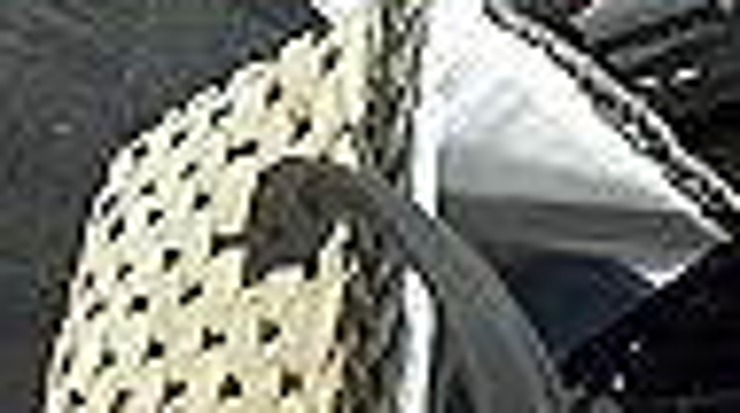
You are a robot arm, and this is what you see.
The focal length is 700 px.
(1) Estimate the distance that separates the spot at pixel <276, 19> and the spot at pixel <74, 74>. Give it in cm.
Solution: approximately 35 cm
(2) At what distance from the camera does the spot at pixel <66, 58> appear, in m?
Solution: approximately 0.86 m
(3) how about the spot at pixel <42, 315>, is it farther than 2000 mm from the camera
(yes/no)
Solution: no
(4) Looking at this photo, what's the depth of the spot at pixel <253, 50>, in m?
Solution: approximately 1.07 m
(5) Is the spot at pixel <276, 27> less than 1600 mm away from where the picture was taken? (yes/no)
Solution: yes
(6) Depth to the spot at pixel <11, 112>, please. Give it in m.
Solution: approximately 0.80 m
